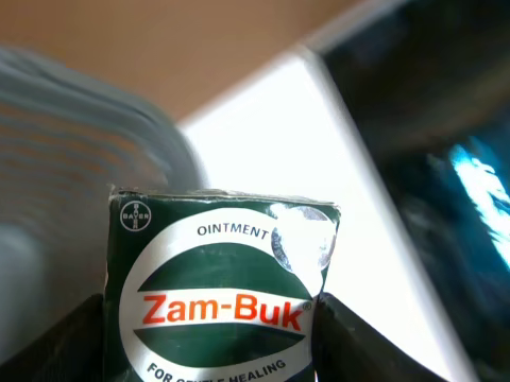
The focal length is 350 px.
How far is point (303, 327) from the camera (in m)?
0.09
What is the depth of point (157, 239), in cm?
8.3
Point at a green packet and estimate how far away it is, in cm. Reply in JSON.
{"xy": [219, 255], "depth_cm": 8.4}
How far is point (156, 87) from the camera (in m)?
0.55
